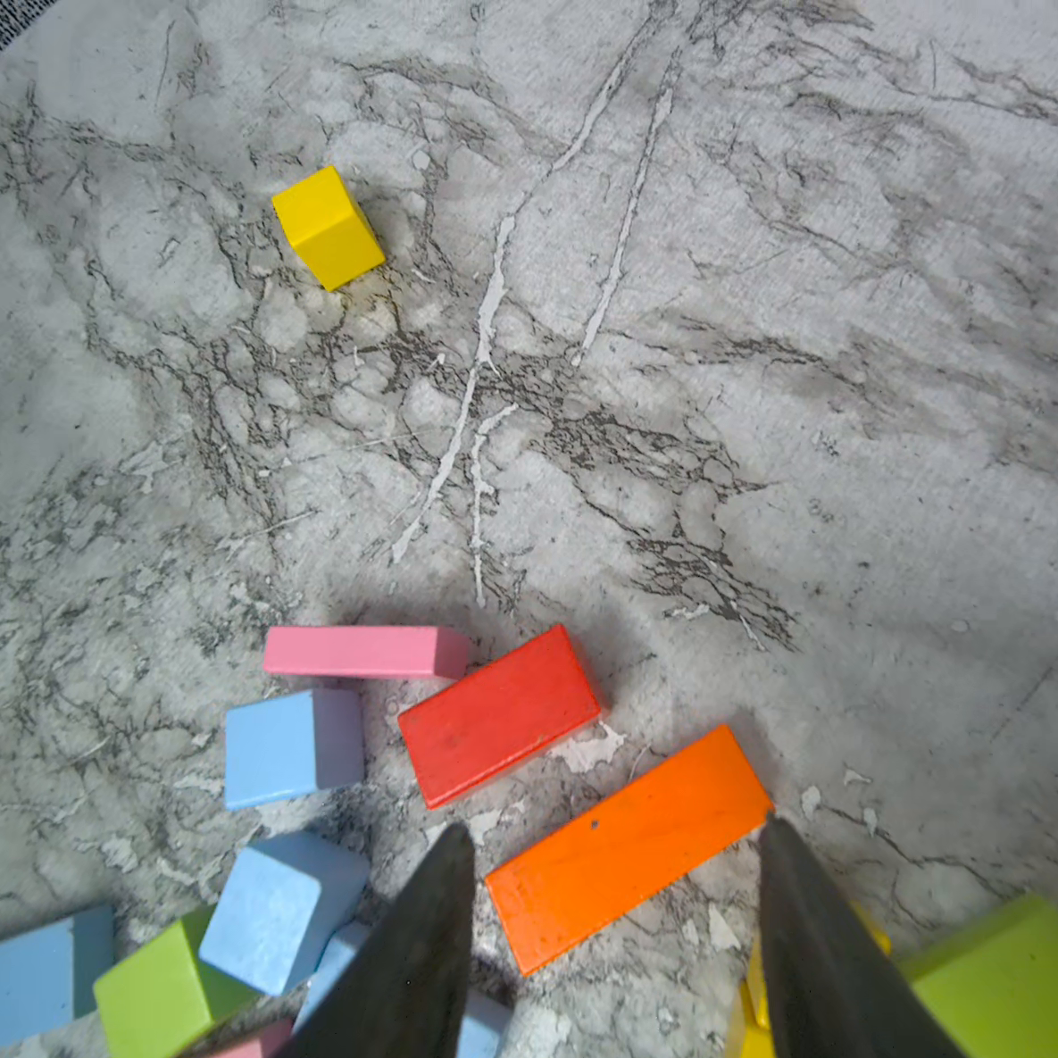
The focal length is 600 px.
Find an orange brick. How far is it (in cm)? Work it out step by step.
Position in the image: (627, 849)
Edge pixels: (504, 928), (753, 769)
Span in the image = sqrt((753 - 504)^2 + (928 - 769)^2) = 295 px
Real span: about 8.9 cm
Depth = focal length * real span / span in the image = 600 * 8.9 / 295 = 18.1 cm
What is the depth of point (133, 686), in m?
0.237
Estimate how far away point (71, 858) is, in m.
0.220
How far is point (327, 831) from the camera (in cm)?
21.3
